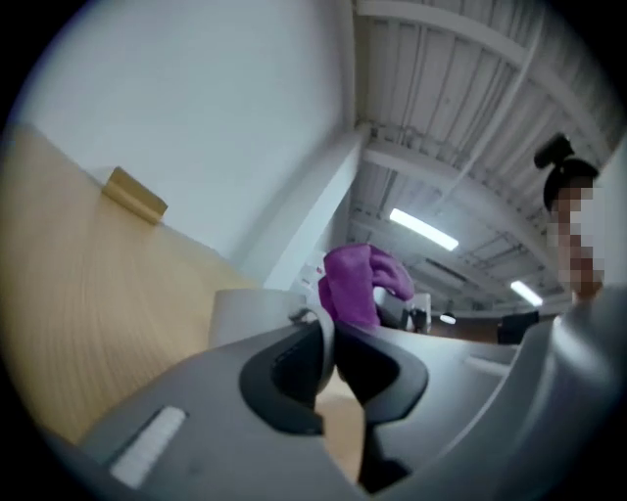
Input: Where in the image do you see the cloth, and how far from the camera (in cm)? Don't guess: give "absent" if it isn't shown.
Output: (354,285), 14 centimeters
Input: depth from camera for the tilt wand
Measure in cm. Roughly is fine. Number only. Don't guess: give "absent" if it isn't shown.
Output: absent
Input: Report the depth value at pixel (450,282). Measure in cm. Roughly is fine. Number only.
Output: 327
